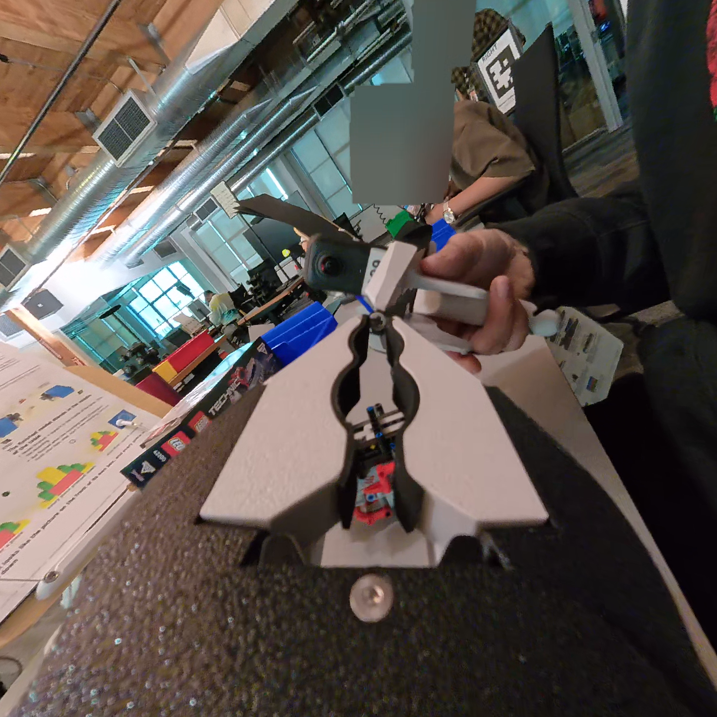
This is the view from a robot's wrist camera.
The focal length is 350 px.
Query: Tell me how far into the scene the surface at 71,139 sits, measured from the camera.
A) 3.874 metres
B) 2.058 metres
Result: A
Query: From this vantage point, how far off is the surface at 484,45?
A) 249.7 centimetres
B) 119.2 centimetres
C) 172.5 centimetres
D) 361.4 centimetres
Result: C
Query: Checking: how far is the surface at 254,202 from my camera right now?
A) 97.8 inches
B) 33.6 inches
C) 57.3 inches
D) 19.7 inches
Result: C
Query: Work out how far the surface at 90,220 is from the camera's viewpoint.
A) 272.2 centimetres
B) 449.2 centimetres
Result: B
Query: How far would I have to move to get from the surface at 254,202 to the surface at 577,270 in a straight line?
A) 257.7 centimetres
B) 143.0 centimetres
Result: B
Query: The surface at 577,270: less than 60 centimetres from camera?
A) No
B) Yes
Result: B
